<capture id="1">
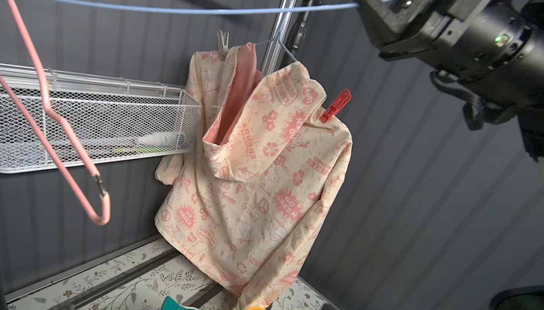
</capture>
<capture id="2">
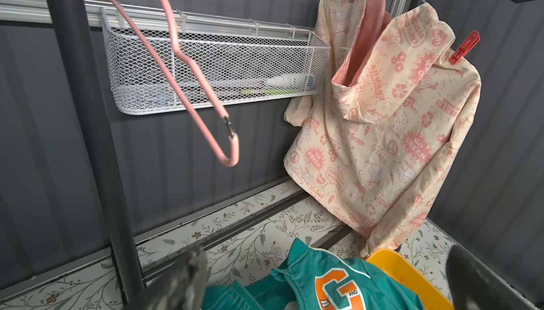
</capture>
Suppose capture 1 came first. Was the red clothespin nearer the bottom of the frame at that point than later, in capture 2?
Yes
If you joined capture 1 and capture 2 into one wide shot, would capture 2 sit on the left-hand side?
Yes
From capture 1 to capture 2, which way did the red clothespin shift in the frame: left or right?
Right
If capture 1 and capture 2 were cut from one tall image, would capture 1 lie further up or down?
Up
